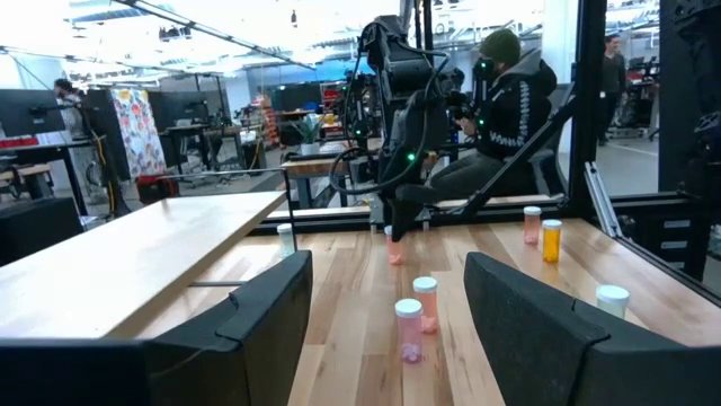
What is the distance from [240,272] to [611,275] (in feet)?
1.871

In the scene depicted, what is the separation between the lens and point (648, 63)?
13.771 ft

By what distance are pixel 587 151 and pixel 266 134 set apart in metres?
4.078

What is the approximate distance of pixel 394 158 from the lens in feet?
1.761

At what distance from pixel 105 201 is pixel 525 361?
15.799 feet

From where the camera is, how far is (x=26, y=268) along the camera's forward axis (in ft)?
1.016

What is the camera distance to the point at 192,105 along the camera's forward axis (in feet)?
14.633

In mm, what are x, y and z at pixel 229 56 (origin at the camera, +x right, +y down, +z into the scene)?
(-1616, -1805, 4390)

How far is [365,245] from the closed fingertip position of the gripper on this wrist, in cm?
59.1

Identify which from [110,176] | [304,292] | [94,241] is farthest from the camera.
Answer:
[110,176]

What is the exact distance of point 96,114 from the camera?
12.148 ft

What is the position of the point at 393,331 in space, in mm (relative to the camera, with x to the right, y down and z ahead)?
(36, 146, 428)

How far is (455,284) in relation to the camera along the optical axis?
0.522 meters

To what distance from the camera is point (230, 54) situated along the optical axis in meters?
4.382

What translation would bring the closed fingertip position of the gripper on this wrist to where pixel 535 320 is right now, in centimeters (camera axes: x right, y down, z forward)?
(2.4, 0.4, -3.7)

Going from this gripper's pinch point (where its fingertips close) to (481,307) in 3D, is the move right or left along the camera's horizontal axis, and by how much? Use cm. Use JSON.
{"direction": "right", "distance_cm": 2.1}

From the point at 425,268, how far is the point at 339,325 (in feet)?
0.613

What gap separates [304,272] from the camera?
91mm

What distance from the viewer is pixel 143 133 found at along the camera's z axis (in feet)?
13.146

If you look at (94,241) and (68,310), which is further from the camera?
(94,241)

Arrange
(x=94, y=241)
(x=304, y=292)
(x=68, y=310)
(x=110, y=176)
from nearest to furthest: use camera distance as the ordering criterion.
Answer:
(x=304, y=292), (x=68, y=310), (x=94, y=241), (x=110, y=176)

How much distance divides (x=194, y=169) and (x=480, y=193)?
4.422 m

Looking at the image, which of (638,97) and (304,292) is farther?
(638,97)

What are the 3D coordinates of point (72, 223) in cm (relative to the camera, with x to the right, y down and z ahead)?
(-219.8, 13.3, 273.3)

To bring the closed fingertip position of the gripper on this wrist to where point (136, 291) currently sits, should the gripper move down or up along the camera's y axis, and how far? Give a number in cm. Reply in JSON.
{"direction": "down", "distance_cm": 3.9}

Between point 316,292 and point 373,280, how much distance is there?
8.8 cm

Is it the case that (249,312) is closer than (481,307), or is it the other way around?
(249,312)
